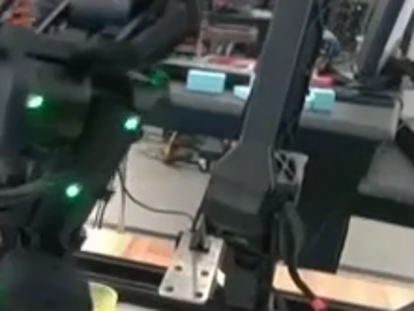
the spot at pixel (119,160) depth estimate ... 40 cm.
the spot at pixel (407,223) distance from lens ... 94 cm.
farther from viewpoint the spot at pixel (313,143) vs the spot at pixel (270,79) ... The spot at pixel (313,143).
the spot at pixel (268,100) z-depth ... 58 cm.
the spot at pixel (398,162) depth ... 109 cm.
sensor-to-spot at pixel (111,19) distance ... 38 cm.
